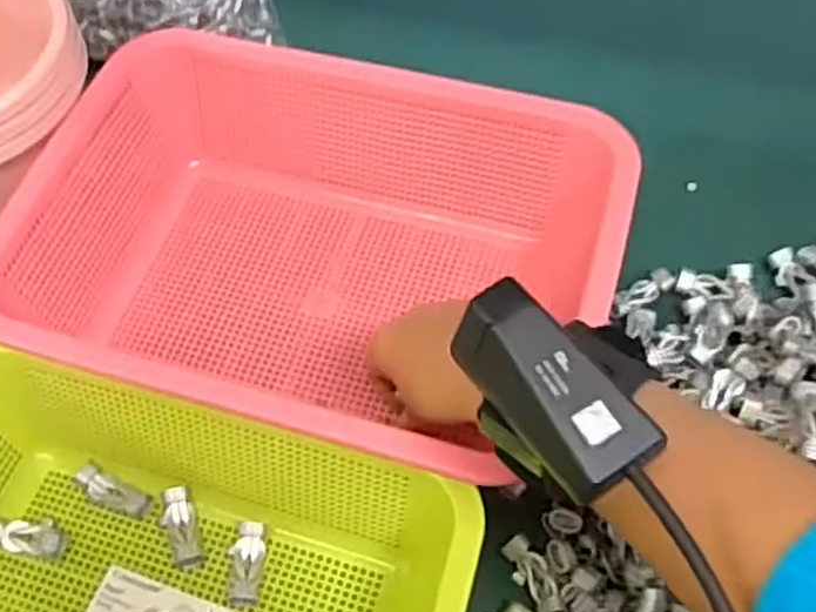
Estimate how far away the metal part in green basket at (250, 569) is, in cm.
40.5
